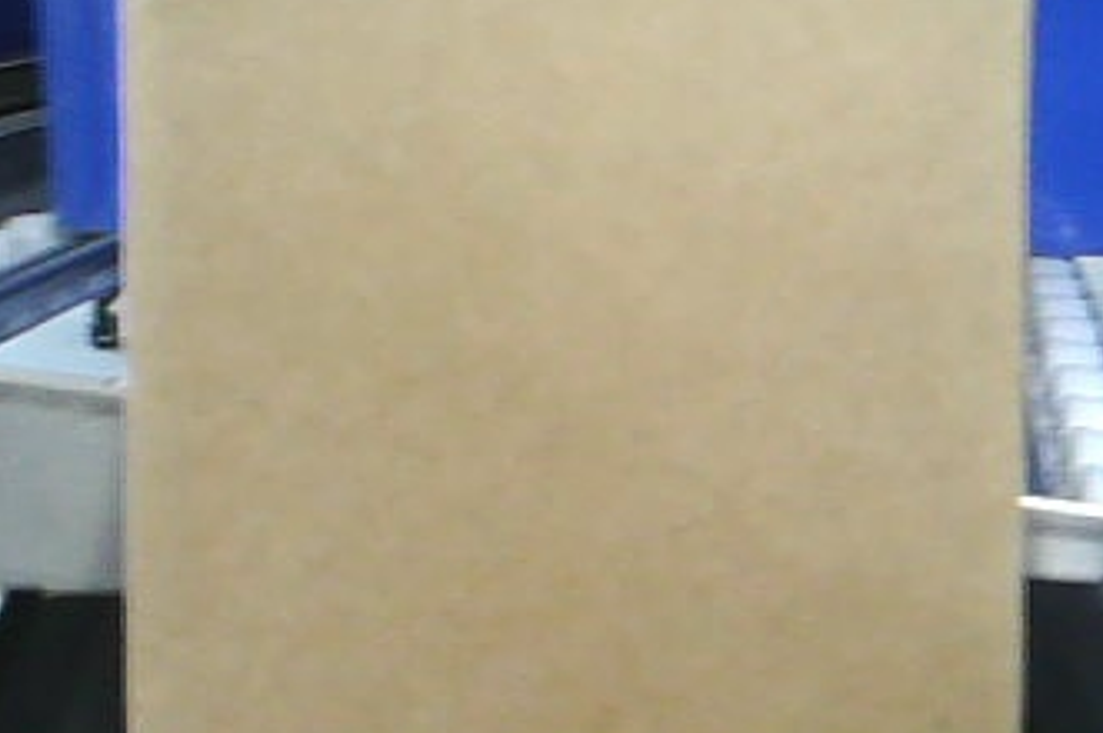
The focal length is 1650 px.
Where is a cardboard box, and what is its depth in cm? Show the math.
Pixel: (574, 264)
Edge pixels: (128, 296), (1024, 296)
Size in pixels = 1024 - 128 = 896 px
Actual size ≈ 4.7 cm
Depth = focal length · actual size / size in pixels = 1650 · 4.7 / 896 = 8.7 cm
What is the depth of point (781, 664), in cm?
8.8
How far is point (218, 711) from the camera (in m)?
0.089
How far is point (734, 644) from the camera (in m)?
0.088
